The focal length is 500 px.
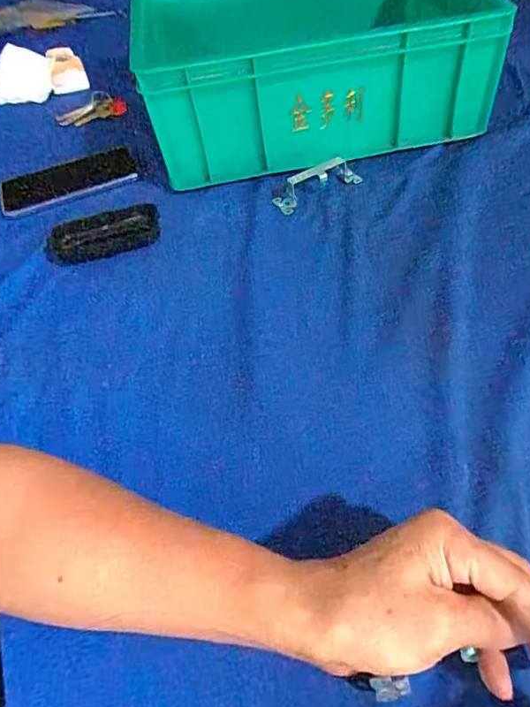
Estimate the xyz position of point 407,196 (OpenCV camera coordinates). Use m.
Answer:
(0.161, -0.178, 0.547)

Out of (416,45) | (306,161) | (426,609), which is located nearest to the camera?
(426,609)

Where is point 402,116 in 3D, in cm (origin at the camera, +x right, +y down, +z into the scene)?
(15.9, -27.5, 55.4)

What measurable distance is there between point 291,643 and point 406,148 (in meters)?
0.527

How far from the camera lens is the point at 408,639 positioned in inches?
9.58

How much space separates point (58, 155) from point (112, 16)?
508 millimetres

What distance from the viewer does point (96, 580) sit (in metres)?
0.297

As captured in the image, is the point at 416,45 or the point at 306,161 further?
the point at 306,161

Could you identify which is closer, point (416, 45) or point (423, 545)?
point (423, 545)

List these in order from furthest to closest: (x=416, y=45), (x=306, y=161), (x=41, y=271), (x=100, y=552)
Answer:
1. (x=306, y=161)
2. (x=41, y=271)
3. (x=416, y=45)
4. (x=100, y=552)

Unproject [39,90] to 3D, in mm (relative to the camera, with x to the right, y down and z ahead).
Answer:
(-354, -415, 787)

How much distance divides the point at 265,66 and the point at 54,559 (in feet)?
1.456

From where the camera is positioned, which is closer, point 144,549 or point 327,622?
point 327,622

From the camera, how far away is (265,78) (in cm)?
48.7

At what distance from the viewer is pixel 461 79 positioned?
52.2cm

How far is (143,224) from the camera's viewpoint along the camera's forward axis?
555 mm

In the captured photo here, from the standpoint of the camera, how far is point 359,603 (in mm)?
254

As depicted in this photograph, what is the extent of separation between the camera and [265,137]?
577mm

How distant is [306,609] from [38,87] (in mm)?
845

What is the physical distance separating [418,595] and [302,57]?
46.0cm

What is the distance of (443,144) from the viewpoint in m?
0.581

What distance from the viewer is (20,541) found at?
29.8cm

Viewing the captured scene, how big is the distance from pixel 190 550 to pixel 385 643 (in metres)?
0.114
